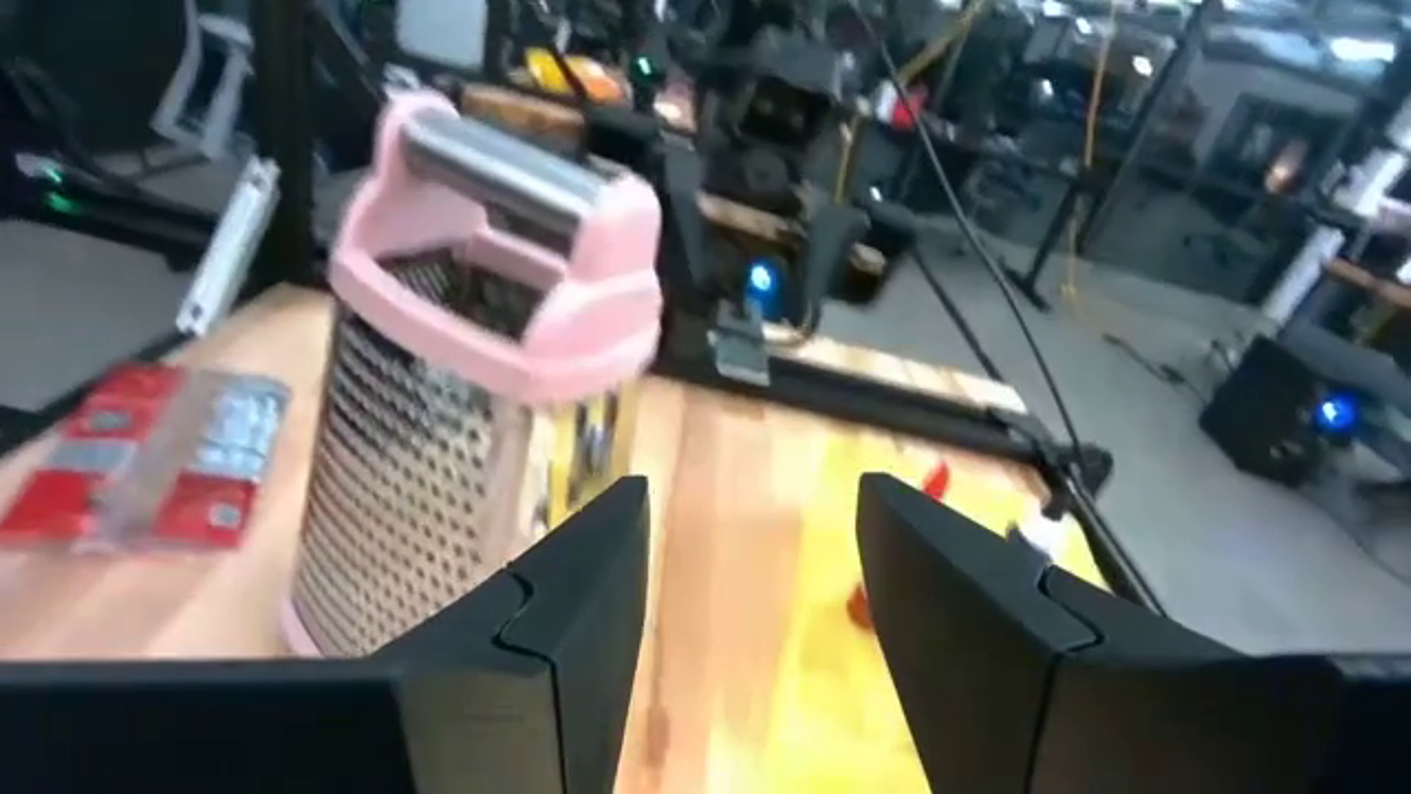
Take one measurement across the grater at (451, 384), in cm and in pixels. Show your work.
Actual size ≈ 11.5 cm
Edge pixels: (329, 368), (631, 409)
Apparent size = √((631 − 329)² + (409 − 368)²) = 305 px
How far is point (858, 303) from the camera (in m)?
0.422
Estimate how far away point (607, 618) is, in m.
0.076
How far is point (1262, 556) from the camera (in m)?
2.407
